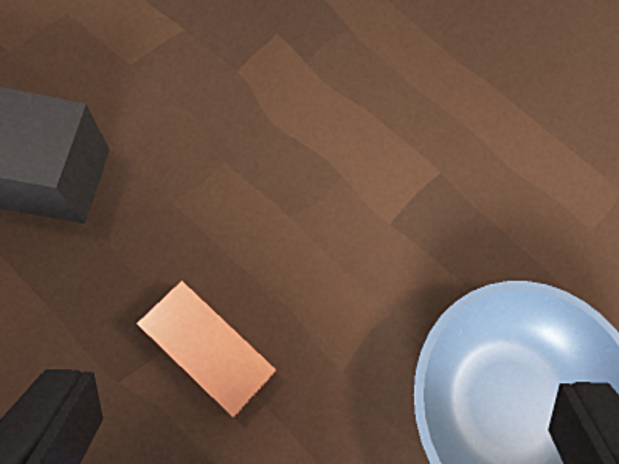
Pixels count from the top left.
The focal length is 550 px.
Query: Gripper pointing at point (506,31) with under 4 centimeters of offset from its axis?
Result: No
Query: is it lined up with point (435,159) within 1.9 centimeters or not
Result: No
Query: wrist view, how much up or down to line the jaws with the bowl at pixel (509,401)?
Result: 5.4 centimeters down
Query: Suppose you drive the end effector forward by 4 centimeters. Would you still come up short of the block at pixel (207,348)?
Result: Yes
Query: Given the gripper's current pointing direction, how far ahead of the fingertips is the bowl at pixel (509,401)?
Result: 6.0 centimeters
